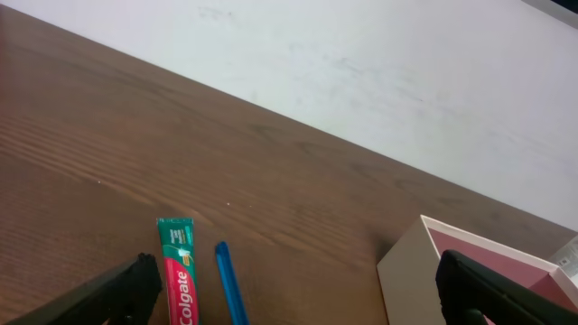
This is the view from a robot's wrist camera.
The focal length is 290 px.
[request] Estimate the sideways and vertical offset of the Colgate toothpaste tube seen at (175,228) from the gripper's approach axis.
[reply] 11.1 centimetres to the left; 10.9 centimetres down
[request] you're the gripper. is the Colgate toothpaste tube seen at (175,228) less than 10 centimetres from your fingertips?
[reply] No
